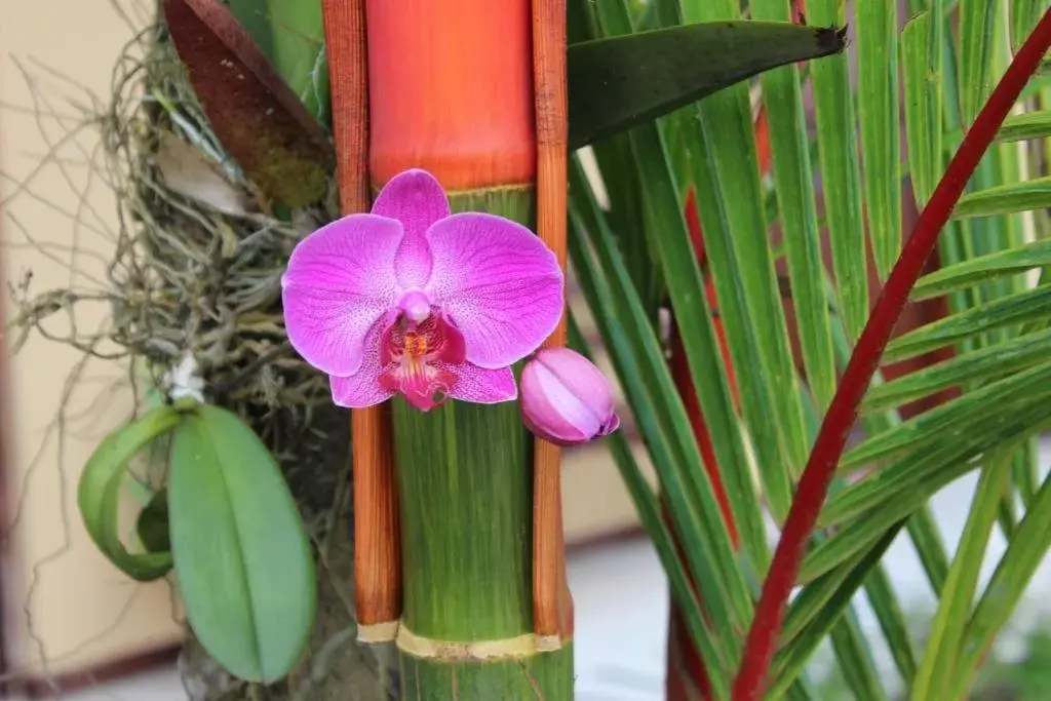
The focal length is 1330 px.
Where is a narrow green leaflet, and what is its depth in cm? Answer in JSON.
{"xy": [657, 424], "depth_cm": 55.2}
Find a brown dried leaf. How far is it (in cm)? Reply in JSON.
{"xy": [198, 177], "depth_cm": 55.5}
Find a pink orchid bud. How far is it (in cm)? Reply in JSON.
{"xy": [567, 398], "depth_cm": 40.5}
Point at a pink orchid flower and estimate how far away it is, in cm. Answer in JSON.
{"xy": [421, 299], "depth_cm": 40.4}
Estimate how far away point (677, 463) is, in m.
0.551
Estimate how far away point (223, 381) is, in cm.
56.7
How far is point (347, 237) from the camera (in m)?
0.399
